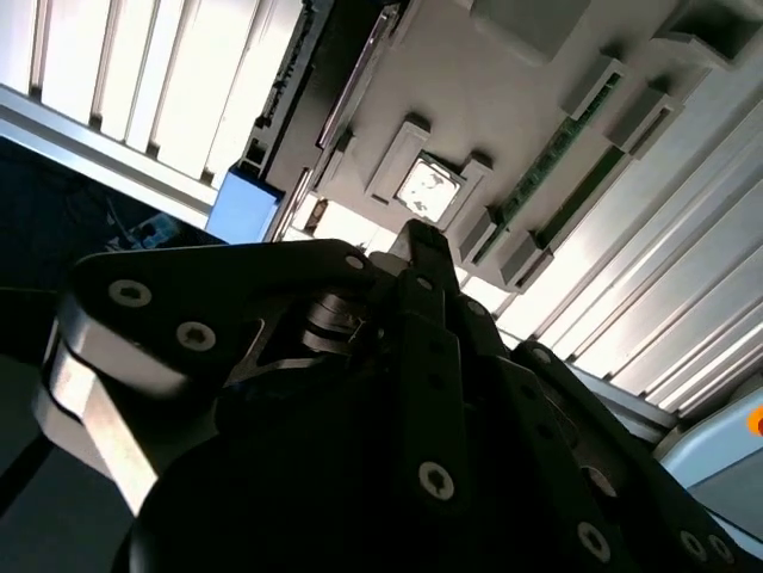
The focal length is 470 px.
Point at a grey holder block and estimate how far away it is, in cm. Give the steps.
Location: (656, 110)
Endpoints: (628, 108), (661, 134)
Size in the image = √((661 − 628)² + (134 − 108)²) = 42 px
True size ≈ 2.5 cm
Depth = focal length × true size ÷ size in the image = 470 × 2.5 ÷ 42 = 28.0 cm
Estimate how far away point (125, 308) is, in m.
0.07
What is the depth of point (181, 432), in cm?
7.1
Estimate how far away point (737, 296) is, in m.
0.35
